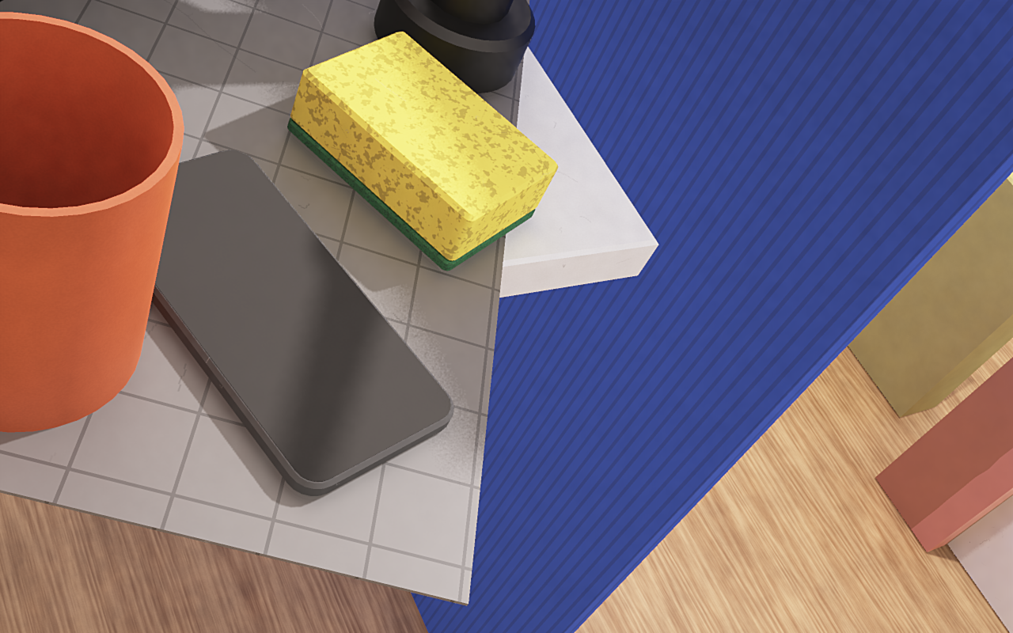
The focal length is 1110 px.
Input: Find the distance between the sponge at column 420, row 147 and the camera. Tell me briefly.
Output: About 48.1 centimetres from the camera.
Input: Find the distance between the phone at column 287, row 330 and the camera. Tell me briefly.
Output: About 42.8 centimetres from the camera.
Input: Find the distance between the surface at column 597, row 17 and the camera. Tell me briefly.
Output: About 93.6 centimetres from the camera.
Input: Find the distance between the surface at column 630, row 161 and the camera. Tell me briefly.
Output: About 92.7 centimetres from the camera.
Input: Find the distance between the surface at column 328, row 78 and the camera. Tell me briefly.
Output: About 48.8 centimetres from the camera.
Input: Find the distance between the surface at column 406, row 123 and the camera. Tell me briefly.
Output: About 48.8 centimetres from the camera.
